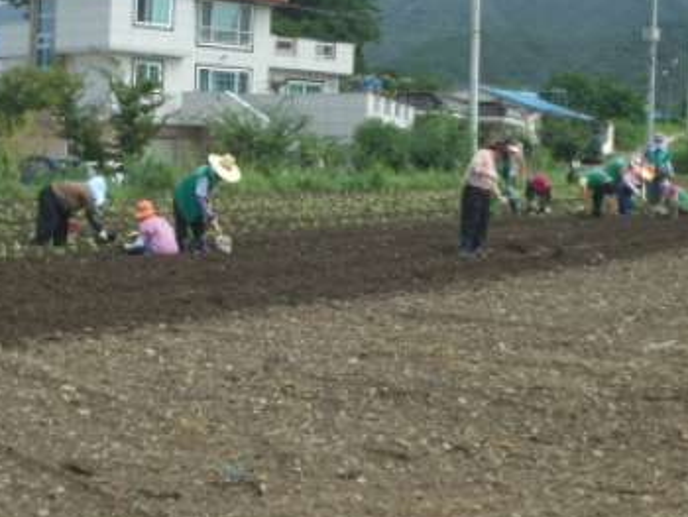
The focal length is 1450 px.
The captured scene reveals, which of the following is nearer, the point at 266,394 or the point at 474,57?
the point at 266,394

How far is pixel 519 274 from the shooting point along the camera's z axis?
15.2 metres

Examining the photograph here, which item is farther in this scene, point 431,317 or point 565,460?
point 431,317

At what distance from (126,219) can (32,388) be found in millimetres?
12949

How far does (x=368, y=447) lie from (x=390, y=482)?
23.6 inches

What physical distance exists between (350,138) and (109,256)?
30.8 m

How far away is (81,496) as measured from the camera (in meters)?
6.20

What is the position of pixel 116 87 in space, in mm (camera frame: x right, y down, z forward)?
(-6403, -4823, 40746)

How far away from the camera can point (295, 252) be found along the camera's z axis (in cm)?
1659

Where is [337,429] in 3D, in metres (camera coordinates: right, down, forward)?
(-0.04, 0.90, 7.63)

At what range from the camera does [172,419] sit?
7.68 m

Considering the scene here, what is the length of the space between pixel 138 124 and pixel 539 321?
30258mm

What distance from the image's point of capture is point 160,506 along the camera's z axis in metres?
6.12

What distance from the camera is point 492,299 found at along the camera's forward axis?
42.9 ft

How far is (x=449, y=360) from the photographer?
9696 millimetres

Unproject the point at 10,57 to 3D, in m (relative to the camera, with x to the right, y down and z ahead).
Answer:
(-12.98, -7.81, 56.23)

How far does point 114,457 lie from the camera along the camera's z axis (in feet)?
22.5

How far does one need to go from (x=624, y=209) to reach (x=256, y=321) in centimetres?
1568

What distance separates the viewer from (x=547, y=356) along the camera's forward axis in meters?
10.1

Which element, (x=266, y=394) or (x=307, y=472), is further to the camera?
(x=266, y=394)

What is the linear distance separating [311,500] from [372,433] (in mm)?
1307

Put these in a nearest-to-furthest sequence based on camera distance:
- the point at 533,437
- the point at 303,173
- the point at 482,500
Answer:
the point at 482,500
the point at 533,437
the point at 303,173

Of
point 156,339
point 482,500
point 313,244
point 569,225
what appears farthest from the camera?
point 569,225
